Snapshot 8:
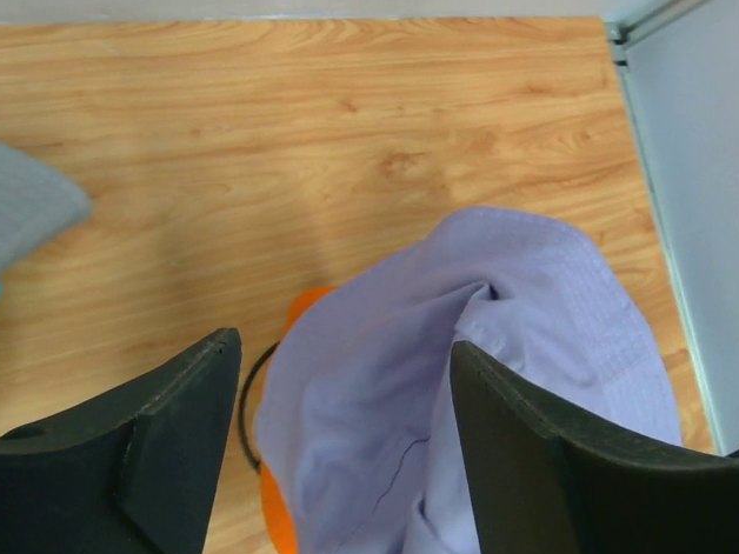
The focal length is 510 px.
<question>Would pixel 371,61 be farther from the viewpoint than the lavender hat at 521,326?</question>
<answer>Yes.</answer>
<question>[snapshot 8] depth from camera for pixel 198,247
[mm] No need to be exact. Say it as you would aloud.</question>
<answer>Four hundred eleven millimetres.</answer>
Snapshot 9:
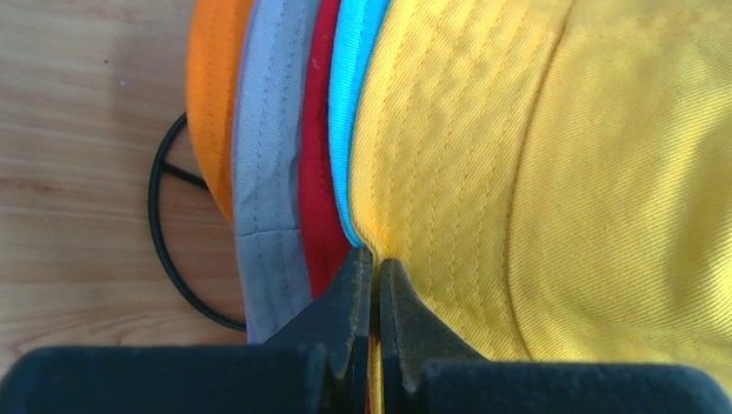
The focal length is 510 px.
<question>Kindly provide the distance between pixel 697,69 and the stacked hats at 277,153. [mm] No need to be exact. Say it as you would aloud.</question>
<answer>One hundred eight millimetres.</answer>
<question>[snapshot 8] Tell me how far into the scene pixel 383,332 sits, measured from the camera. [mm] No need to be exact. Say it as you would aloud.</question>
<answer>Two hundred nineteen millimetres.</answer>
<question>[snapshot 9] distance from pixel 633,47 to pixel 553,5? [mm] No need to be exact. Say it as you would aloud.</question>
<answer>Twenty-five millimetres.</answer>
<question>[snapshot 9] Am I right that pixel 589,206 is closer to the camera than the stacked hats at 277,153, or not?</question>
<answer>Yes.</answer>
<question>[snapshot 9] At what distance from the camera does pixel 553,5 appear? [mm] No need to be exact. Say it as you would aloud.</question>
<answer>One hundred thirty-six millimetres.</answer>
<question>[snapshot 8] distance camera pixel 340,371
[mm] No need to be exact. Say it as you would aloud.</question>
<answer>Two hundred twenty-six millimetres.</answer>
